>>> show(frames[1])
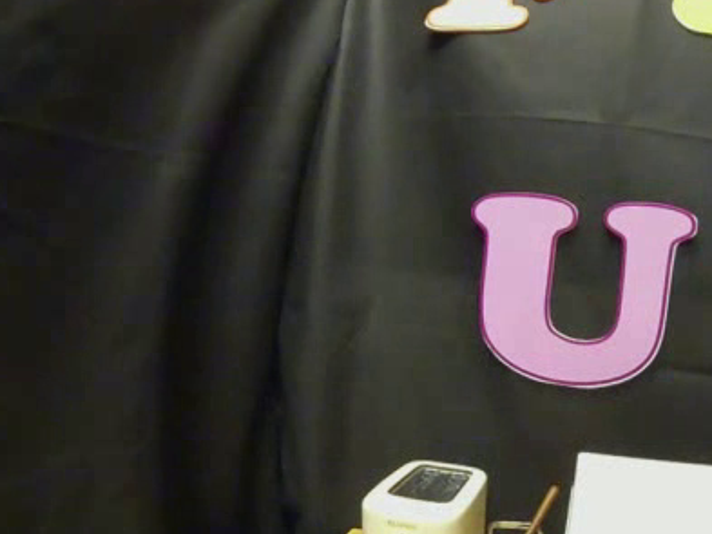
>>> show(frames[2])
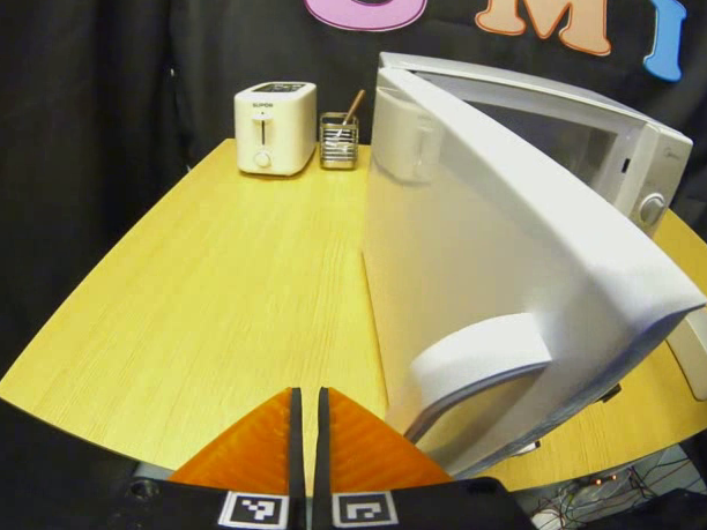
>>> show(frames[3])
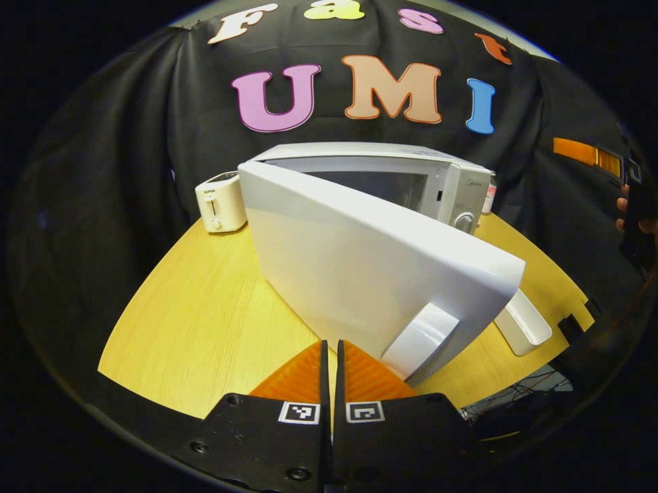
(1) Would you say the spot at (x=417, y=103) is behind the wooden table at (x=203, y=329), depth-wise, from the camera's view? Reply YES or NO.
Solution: YES
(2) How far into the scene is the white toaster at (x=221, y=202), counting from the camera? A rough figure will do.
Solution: Roughly 51 cm.
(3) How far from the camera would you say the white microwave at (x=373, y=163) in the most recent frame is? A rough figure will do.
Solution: The depth is 30 cm.
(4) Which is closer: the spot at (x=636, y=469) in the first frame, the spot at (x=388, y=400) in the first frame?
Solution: It's the spot at (x=636, y=469) in the first frame.
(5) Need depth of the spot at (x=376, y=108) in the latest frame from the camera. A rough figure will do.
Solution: The camera is 58 cm from the spot at (x=376, y=108) in the latest frame.
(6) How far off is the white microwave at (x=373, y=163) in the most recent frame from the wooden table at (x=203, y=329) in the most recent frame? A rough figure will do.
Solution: Best guess: 40 cm.
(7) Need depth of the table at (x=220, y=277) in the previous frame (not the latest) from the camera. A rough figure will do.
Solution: About 39 cm from the camera.
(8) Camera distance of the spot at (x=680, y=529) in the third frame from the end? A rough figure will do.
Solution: It's 35 cm away.
